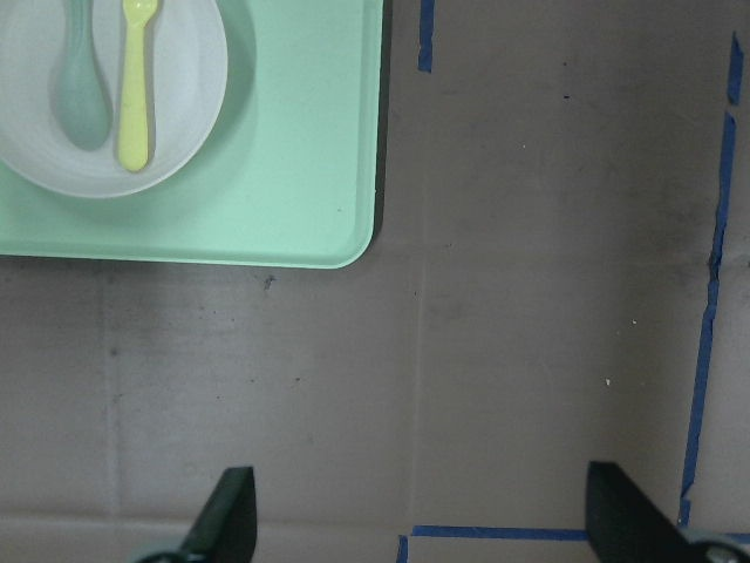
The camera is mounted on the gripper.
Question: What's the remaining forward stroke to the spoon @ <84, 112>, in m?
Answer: ~0.26 m

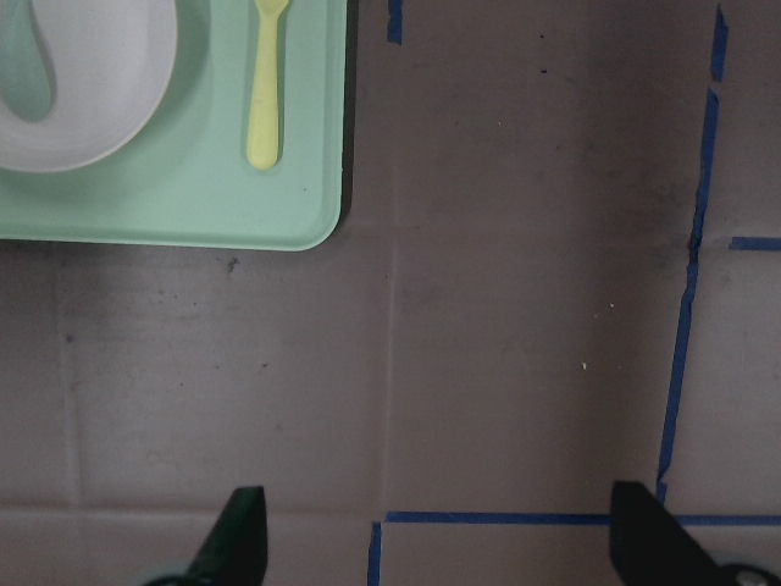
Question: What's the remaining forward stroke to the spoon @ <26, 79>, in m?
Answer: ~0.25 m

